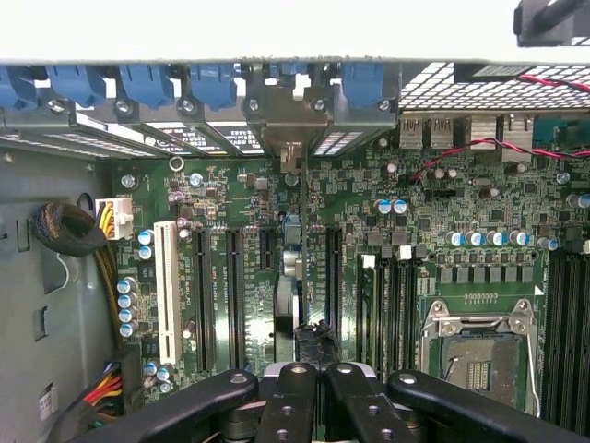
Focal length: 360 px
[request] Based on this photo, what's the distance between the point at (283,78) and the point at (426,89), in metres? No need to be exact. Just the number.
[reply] 0.07
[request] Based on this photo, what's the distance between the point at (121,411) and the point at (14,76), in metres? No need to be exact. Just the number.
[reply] 0.19
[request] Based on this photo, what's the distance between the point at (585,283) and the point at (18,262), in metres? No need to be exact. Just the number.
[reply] 0.32
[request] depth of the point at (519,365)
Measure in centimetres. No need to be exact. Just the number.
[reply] 24
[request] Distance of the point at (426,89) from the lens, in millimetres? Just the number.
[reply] 149
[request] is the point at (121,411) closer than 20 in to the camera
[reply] Yep.
